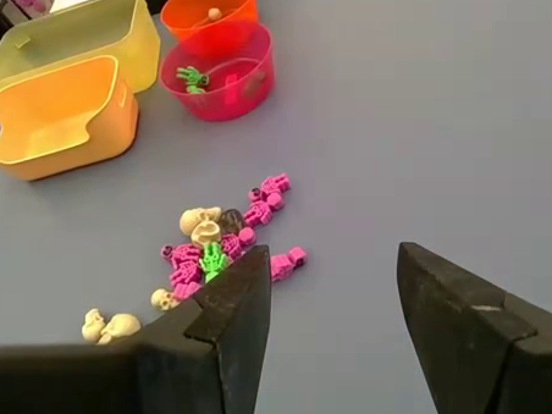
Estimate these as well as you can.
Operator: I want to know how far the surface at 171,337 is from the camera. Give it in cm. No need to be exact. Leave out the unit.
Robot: 6
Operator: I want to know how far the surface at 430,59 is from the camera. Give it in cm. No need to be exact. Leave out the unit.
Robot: 37
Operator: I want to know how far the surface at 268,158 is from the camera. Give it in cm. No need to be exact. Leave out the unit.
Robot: 35
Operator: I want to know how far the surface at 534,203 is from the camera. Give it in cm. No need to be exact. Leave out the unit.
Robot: 26
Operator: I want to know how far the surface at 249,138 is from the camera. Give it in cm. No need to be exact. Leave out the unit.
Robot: 38
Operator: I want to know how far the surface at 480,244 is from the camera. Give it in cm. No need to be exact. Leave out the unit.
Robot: 26
